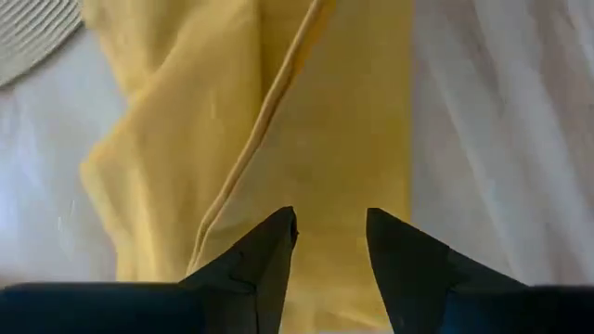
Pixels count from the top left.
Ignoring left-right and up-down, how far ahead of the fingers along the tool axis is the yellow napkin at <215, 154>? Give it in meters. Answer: 0.081 m.
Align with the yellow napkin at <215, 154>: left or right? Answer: Left.
